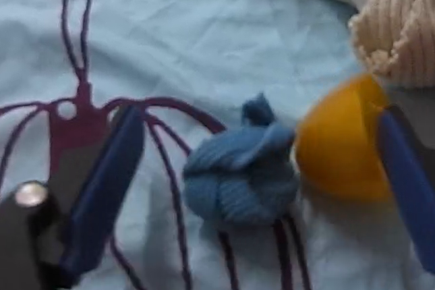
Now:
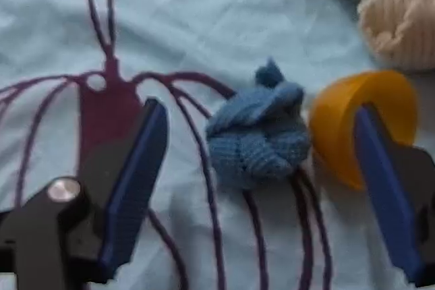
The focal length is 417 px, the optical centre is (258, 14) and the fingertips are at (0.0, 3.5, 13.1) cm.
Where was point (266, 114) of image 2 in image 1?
[253, 160]
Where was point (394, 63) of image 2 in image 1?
[393, 83]
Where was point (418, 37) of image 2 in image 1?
[418, 54]
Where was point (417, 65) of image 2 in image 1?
[419, 83]
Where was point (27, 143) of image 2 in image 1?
out of view
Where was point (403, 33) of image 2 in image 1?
[401, 51]
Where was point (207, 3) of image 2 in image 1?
[189, 18]
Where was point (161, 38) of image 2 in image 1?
[136, 60]
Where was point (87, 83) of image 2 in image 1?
[58, 111]
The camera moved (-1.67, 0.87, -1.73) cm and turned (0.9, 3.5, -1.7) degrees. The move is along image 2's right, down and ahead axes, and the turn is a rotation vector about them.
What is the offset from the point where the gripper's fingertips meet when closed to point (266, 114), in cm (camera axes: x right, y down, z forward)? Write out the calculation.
Match in image 1: (253, 160)
Lens distortion: small
Without the rotation = (253, 160) rotated by (-0.9, -3.5, 1.7) degrees = (223, 167)
Parallax in y = 167 - 114 = 53 px
Pixels from centre = 167 - 14 = 153 px
Depth = (focal length * move down - pixels from centre * move ahead) / parallax = (417 * 0.87 - 153 * (-1.73)) / 53 = (362.79 - (-264.69)) / 53 = 627.48 / 53 = 11.8 cm
Right of the camera = (x - centre x) * depth / focal length = (266 - 258) * 11.8 / 417 = 0.2 cm
Down from the camera = (y - centre y) * depth / focal length = (114 - 14) * 11.8 / 417 = 2.8 cm
Offset = (right, down, depth) - fingertips = (0.2, 2.8, 11.8) - (0.0, 3.5, 13.1) = (0.2, -0.7, -1.3) cm
Between the fingers? yes
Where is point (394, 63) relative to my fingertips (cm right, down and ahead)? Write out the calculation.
Match in image 1: (393, 83)
Lens distortion: small
Without the rotation = (393, 83) rotated by (-0.9, -3.5, 1.7) degrees = (364, 92)
Parallax in x = 364 - 394 = -30 px
Pixels from centre = 364 - 258 = 106 px
Depth = (focal length * move right - pixels from centre * move ahead) / parallax = (417 * (-1.67) - 106 * (-1.73)) / (-30) = (-696.39 - (-183.38)) / (-30) = -513.01 / (-30) = 17.1 cm
Right of the camera ≈ 5.8 cm
Down from the camera ≈ 2.1 cm
Offset = (right, down, depth) - fingertips = (5.8, 2.1, 17.1) - (0.0, 3.5, 13.1) = (5.8, -1.4, 4.0) cm
Between the fingers? no
